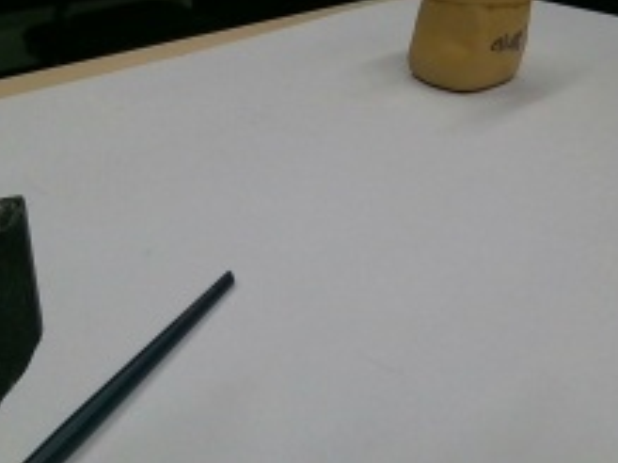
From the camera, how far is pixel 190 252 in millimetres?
268

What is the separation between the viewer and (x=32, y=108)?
15.85 inches

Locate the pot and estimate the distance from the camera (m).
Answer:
(472,18), 0.400 m

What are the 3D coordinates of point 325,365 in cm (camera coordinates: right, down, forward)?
(0.6, 4.7, 21.4)

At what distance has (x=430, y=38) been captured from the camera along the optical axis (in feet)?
1.385

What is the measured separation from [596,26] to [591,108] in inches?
8.51

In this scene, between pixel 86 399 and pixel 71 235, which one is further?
pixel 71 235

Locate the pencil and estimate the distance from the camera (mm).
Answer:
(119,399), 197 mm

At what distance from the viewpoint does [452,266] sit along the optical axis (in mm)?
263

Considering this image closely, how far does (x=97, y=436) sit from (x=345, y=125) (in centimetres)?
24.9

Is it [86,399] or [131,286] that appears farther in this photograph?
[131,286]

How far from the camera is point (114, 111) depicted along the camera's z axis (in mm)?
398

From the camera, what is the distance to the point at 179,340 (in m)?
0.222

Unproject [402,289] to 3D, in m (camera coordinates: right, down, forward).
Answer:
(0.037, 0.023, 0.249)

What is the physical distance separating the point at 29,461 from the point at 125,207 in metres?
0.147

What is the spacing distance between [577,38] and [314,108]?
0.955ft

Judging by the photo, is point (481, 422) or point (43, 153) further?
point (43, 153)

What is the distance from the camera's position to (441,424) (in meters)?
0.194

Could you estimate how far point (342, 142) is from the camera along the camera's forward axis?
364 mm
